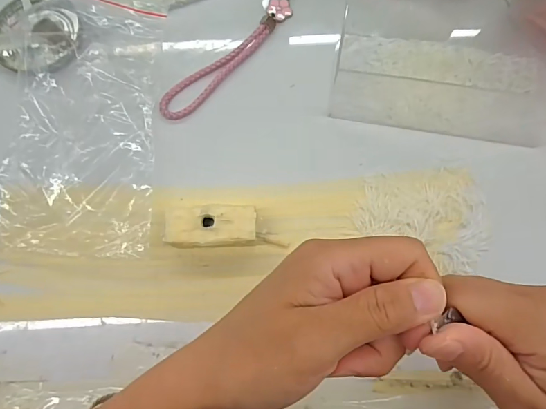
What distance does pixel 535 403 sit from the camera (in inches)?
6.81

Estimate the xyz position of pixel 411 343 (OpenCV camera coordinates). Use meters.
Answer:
(0.063, 0.064, 0.183)

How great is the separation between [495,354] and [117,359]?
0.245 meters

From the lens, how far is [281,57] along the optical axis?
1.117 feet

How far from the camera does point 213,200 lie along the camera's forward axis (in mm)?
312

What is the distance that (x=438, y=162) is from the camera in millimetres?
319

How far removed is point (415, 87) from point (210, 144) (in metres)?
0.177

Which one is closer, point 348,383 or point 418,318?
point 418,318

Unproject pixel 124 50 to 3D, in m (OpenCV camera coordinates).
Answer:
(-0.131, -0.136, 0.346)

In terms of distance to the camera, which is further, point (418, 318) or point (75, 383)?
point (75, 383)

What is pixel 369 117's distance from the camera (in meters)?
0.330

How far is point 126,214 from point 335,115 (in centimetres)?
18.6

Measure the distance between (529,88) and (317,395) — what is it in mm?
298

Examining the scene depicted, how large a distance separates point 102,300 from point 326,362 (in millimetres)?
200

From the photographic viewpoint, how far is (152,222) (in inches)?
11.43

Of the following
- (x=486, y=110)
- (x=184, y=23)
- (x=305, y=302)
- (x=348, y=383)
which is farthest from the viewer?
(x=184, y=23)

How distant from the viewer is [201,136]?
329mm

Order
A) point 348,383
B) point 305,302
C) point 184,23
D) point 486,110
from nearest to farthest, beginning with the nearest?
point 305,302
point 348,383
point 486,110
point 184,23

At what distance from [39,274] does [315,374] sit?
0.775ft

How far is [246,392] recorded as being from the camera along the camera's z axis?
0.173m

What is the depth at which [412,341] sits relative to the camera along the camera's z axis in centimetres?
18.3

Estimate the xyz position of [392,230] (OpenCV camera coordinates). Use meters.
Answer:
(0.092, 0.020, 0.307)

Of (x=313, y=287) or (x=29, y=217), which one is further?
(x=29, y=217)
